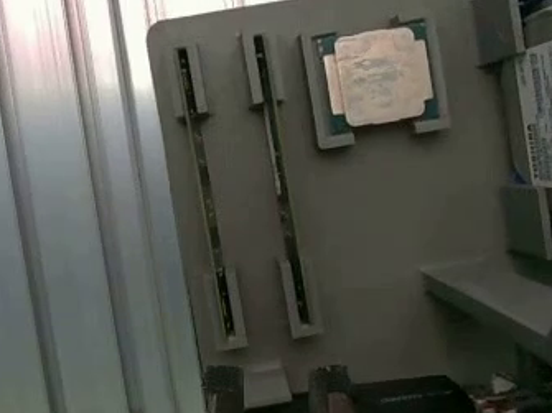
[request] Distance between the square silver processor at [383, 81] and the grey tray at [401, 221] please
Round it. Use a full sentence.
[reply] As the crow flies, the square silver processor at [383, 81] to the grey tray at [401, 221] is 3 inches.
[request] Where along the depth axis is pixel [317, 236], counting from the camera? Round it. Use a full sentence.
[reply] The depth at pixel [317, 236] is 13 inches.
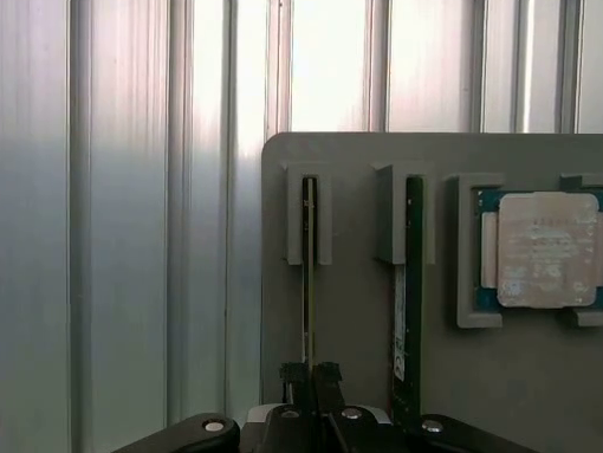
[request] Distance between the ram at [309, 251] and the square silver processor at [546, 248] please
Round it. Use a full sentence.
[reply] As the crow flies, the ram at [309, 251] to the square silver processor at [546, 248] is 4 inches.
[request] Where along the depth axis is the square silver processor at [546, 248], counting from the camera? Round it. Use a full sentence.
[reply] The depth at the square silver processor at [546, 248] is 7 inches.
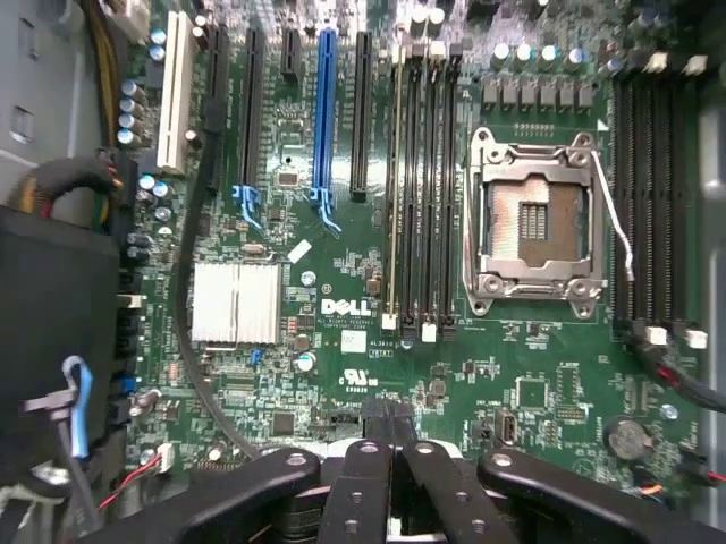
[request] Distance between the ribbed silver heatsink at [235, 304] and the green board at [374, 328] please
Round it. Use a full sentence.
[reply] As the crow flies, the ribbed silver heatsink at [235, 304] to the green board at [374, 328] is 3 inches.
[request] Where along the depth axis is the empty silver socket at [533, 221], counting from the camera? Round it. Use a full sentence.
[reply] The depth at the empty silver socket at [533, 221] is 10 inches.
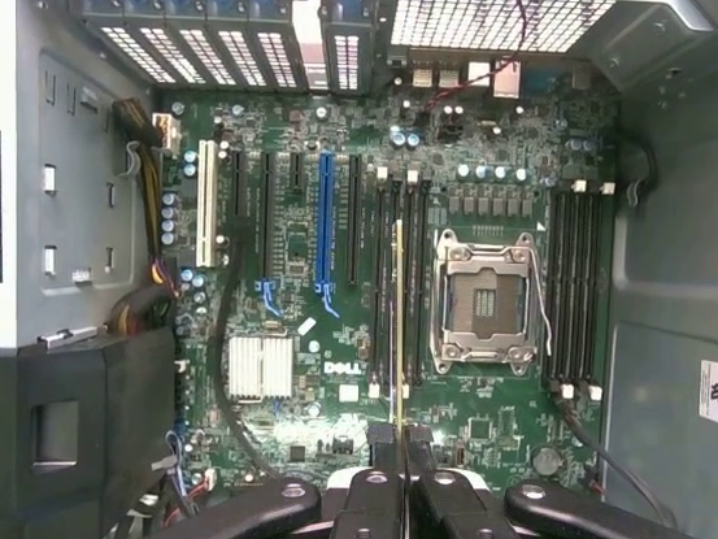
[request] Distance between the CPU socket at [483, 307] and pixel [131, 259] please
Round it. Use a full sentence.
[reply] As the crow flies, the CPU socket at [483, 307] to pixel [131, 259] is 9 inches.
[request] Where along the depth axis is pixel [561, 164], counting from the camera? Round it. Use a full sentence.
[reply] The depth at pixel [561, 164] is 14 inches.
